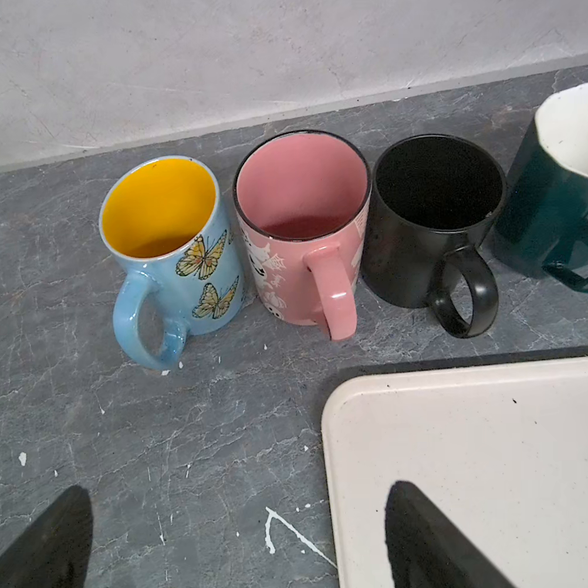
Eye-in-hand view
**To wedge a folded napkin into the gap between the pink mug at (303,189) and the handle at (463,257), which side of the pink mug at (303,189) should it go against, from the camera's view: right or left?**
right

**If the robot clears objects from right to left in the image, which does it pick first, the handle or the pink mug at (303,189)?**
the handle

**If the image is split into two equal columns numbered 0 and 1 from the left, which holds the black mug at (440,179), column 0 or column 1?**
column 1

